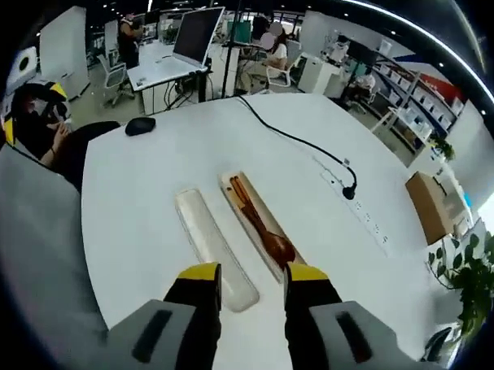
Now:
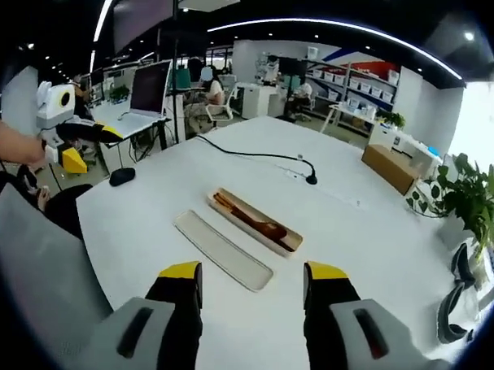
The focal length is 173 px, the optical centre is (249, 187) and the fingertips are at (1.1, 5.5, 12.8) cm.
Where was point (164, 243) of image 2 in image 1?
[157, 222]
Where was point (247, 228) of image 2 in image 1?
[252, 235]
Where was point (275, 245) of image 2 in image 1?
[275, 267]
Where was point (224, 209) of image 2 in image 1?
[235, 201]
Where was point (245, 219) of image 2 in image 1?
[254, 223]
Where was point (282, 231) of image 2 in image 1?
[291, 253]
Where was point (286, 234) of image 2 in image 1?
[293, 259]
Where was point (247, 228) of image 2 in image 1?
[253, 234]
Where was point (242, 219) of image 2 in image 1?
[251, 221]
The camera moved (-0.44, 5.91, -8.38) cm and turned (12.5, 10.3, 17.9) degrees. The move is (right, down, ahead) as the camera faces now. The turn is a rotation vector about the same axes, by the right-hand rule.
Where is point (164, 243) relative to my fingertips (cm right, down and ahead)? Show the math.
Same point in image 1: (157, 222)
Lens distortion: large, but it mostly cancels out here
Without the rotation = (157, 222) rotated by (-12.5, -10.3, -17.9) degrees = (127, 310)
Shift in y = 310 - 243 = 67 px
Pixels from centre = 310 - 187 = 123 px
Depth = (focal length * move down - pixels from centre * move ahead) / shift = (173 * 5.91 - 123 * (-8.38)) / 67 = (1022.43 - (-1030.74)) / 67 = 2053.17 / 67 = 30.6 cm
Right of the camera: about -17.2 cm
Down from the camera: about 11.4 cm
From the fingertips = (right, down, depth) - fingertips = (-17.2, 11.4, 30.6) - (1.1, 5.5, 12.8) = (-18.3, 5.9, 17.8) cm
Would the fingertips close on that exact spot? no
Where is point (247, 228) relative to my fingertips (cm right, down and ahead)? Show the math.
Same point in image 1: (252, 235)
Lens distortion: small
Without the rotation = (252, 235) rotated by (-12.5, -10.3, -17.9) degrees = (242, 280)
Shift in y = 280 - 228 = 52 px
Pixels from centre = 280 - 187 = 93 px
Depth = (focal length * move down - pixels from centre * move ahead) / shift = (173 * 5.91 - 93 * (-8.38)) / 52 = (1022.43 - (-779.34)) / 52 = 1801.77 / 52 = 34.6 cm
Right of the camera: about -0.5 cm
Down from the camera: about 8.5 cm
From the fingertips = (right, down, depth) - fingertips = (-0.5, 8.5, 34.6) - (1.1, 5.5, 12.8) = (-1.6, 3.0, 21.8) cm
Would the fingertips close on that exact spot? no
